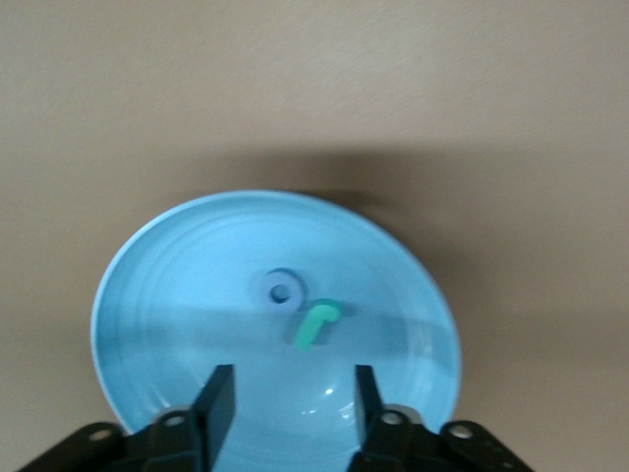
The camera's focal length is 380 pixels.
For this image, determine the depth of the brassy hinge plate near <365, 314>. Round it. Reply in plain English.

I don't see any brassy hinge plate in this image.

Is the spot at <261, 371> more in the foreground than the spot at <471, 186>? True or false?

False.

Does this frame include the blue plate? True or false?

True.

